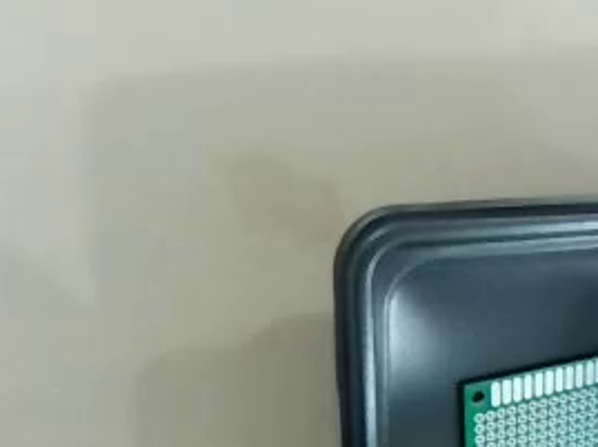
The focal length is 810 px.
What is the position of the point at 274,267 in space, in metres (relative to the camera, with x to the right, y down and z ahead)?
(-0.005, 0.009, 0.165)

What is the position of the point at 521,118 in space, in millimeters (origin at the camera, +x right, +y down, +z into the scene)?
(48, -24, 171)

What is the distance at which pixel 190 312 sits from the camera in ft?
0.533

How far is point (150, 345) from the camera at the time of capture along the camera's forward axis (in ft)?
0.530

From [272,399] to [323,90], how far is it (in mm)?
66

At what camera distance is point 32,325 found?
155 mm

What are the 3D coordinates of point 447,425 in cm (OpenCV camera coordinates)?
(2.8, 3.9, 14.9)

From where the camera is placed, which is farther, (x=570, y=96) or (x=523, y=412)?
(x=570, y=96)

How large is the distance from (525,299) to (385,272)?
0.049 metres

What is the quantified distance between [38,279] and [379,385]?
7.6cm

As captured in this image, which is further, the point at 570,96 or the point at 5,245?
the point at 570,96

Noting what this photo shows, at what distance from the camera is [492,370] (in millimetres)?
149

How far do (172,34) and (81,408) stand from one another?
0.255ft

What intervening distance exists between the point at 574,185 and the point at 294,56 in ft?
0.233

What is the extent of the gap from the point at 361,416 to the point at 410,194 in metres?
0.066

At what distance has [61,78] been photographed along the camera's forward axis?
0.488ft

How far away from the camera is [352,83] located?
162mm

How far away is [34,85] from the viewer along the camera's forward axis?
0.148 metres

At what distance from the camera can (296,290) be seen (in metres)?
0.167

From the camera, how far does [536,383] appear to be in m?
0.151
